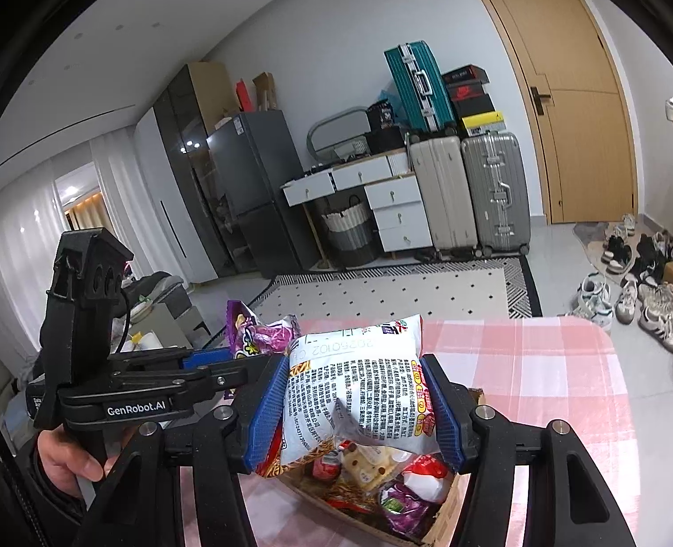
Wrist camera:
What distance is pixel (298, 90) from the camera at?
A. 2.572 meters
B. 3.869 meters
A
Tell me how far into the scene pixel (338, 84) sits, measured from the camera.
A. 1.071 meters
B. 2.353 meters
B
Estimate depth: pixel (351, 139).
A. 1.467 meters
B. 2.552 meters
B
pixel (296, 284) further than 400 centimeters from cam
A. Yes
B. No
B
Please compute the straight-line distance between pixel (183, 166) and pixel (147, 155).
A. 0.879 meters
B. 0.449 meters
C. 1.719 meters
A
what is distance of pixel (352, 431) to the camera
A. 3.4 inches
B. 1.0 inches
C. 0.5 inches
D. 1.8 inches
A
